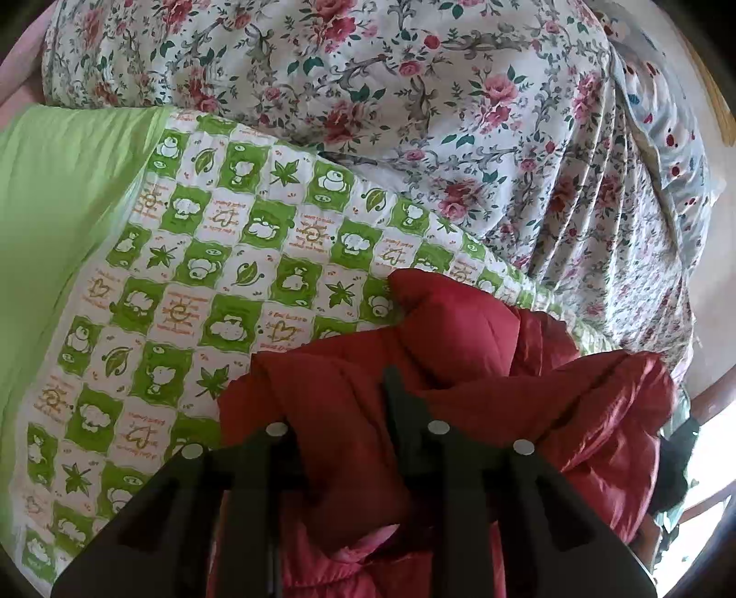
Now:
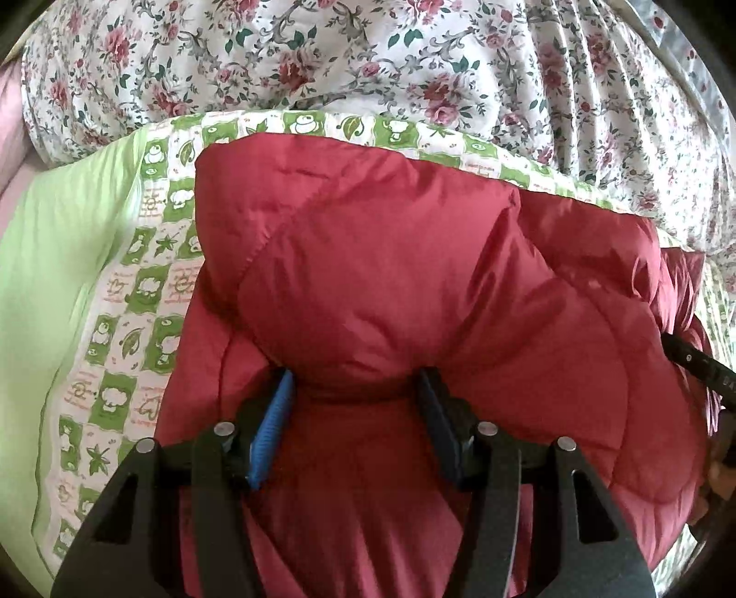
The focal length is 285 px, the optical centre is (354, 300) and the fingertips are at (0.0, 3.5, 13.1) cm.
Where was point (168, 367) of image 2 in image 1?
[160, 398]
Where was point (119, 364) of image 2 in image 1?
[101, 382]
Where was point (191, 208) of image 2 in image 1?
[194, 225]
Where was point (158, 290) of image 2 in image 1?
[149, 310]
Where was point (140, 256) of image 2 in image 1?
[130, 261]
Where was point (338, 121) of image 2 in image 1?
[364, 190]
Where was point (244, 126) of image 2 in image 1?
[273, 158]
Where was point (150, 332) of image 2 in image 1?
[140, 356]
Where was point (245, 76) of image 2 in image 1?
[293, 105]
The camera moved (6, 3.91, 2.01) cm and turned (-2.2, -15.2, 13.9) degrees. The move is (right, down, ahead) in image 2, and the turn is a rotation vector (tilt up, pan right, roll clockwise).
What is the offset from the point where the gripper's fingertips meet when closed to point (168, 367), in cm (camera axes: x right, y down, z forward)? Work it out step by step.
In image 1: (160, 398)
Lens distortion: noticeable, but triangulation still works here
Without the rotation = (160, 398) rotated by (2.2, 15.2, -13.9) degrees = (280, 405)
Parallax in x = 280 - 168 = 112 px
Pixels from centre = 280 - 354 = -74 px
Depth = (focal length × move right - pixels from centre × move ahead) / parallax = (285 × 6 - (-74) × 2.01) / 112 = (1710 - (-148.74)) / 112 = 1858.74 / 112 = 16.6 cm
Right of the camera ≈ -13.1 cm
Down from the camera ≈ 4.7 cm
Offset = (right, down, depth) - fingertips = (-13.1, 4.7, 16.6) - (0.0, 3.5, 13.1) = (-13.1, 1.2, 3.5) cm
Would closing now pinch that exact spot? no
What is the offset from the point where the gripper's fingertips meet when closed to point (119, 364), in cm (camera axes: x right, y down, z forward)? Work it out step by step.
In image 1: (101, 382)
Lens distortion: too large to triangulate
Estimated depth ≈ 15.7 cm
Right of the camera ≈ -17.8 cm
Down from the camera ≈ 4.8 cm
Offset = (right, down, depth) - fingertips = (-17.8, 4.8, 15.7) - (0.0, 3.5, 13.1) = (-17.8, 1.3, 2.6) cm
Would closing now pinch that exact spot? no
